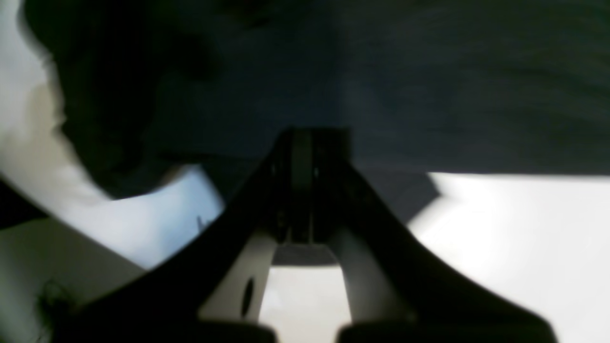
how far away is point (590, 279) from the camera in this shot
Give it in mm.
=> 142 mm
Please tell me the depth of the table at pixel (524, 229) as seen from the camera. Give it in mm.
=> 144 mm
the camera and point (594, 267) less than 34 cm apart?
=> yes
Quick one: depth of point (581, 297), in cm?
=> 14 cm
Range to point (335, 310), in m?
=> 0.19 m
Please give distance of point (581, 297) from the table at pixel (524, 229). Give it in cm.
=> 5 cm
